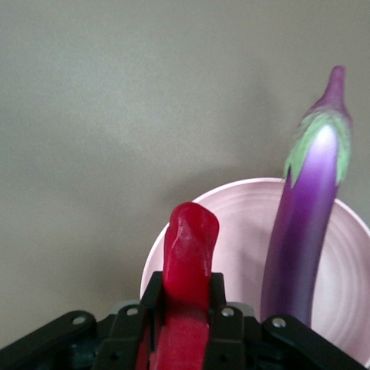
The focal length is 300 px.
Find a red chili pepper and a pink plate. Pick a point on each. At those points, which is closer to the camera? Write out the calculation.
Red chili pepper: pixel (191, 243), depth ≈ 13.4 cm
Pink plate: pixel (358, 286), depth ≈ 24.2 cm
Comparison: 13.4 < 24.2
Answer: red chili pepper
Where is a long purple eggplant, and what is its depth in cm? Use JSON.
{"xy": [305, 223], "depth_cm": 19.0}
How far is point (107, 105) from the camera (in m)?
0.252
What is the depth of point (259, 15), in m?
0.243
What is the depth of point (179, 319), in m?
0.133
